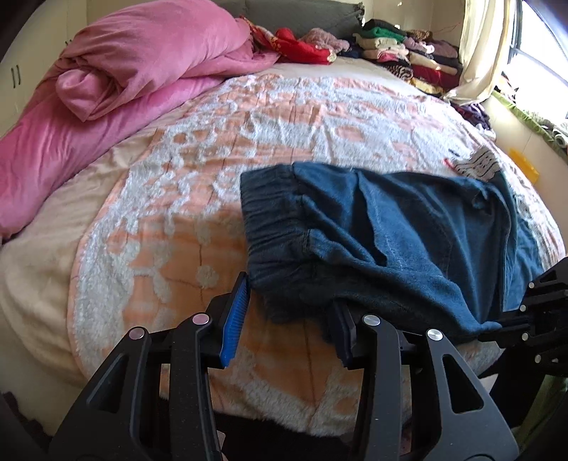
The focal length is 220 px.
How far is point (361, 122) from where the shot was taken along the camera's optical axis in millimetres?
335

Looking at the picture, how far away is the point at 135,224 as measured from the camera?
17.5 cm

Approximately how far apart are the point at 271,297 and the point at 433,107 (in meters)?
0.790

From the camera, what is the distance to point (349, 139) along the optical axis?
29.3 cm

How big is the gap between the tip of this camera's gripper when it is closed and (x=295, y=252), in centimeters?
2.7

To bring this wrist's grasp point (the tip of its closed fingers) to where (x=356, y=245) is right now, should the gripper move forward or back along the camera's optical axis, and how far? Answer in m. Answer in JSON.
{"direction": "back", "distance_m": 0.020}

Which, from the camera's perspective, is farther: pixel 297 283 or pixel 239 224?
pixel 239 224

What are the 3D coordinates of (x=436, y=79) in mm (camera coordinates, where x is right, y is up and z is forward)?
(1253, 1202, 1156)

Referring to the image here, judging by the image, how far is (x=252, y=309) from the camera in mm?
145

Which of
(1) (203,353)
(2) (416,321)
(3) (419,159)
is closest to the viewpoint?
(1) (203,353)

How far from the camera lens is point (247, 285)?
4.51 inches

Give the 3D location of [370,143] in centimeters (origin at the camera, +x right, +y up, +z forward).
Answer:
(12.8, 12.3, 29.0)

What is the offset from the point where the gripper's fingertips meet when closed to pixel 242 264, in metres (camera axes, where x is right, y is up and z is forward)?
(-0.030, 0.006, 0.030)

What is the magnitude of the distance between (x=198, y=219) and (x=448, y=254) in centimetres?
22.6

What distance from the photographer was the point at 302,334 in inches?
5.45

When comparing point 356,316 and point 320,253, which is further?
point 320,253

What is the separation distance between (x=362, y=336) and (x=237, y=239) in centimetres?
12.5

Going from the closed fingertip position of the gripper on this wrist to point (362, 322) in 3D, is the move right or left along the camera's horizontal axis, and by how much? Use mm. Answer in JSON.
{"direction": "right", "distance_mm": 30}

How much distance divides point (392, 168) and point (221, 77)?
0.569 m

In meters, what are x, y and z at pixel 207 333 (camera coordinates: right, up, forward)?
(-0.028, -0.040, 0.070)

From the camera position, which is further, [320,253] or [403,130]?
[403,130]

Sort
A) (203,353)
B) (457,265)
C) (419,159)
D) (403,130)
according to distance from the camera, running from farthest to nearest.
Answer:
(403,130) → (419,159) → (457,265) → (203,353)

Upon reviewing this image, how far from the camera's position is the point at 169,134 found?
28.8 centimetres

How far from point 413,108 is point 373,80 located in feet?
1.255

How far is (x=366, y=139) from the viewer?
295 millimetres

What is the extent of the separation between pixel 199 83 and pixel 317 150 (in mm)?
449

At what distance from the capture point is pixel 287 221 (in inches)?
4.88
